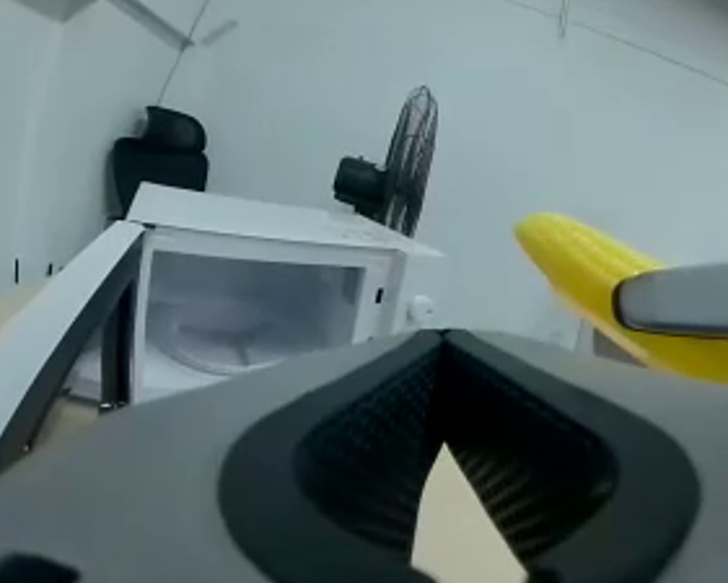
- How far is the corn at x=594, y=262 from me, looking through this camera in centimetres?
- approx. 17.5 cm
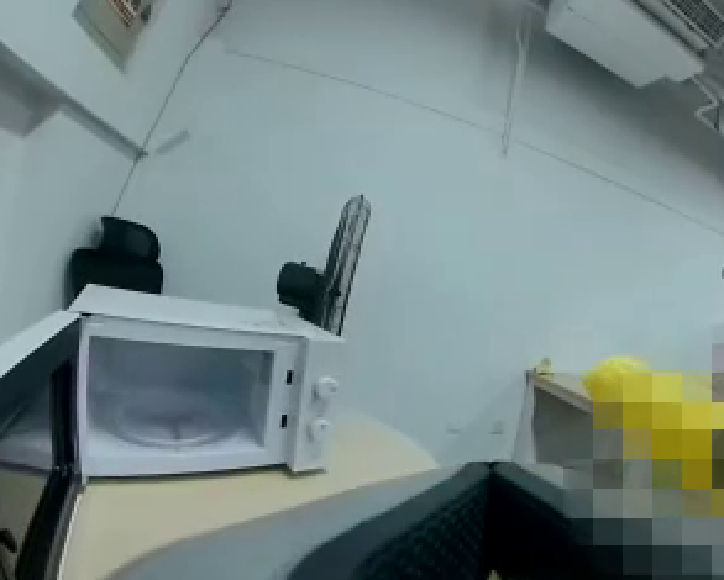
- How far is the microwave at x=179, y=401 from me, looking through this camera in centimetres?
- approx. 77.9 cm
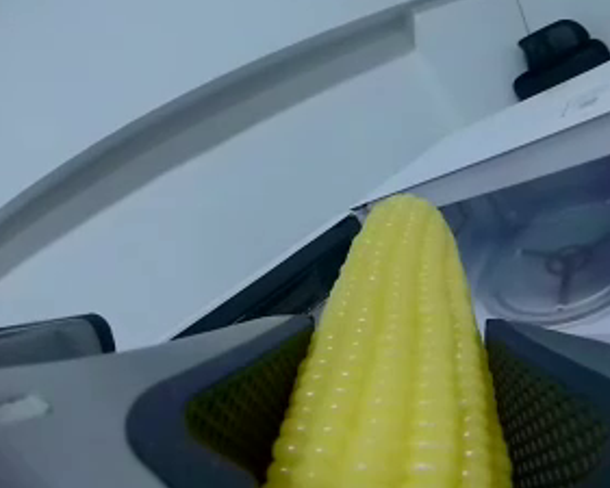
- How far is the spot at x=168, y=183 from me, looking through this camera in centimetres?
- approx. 114.5 cm
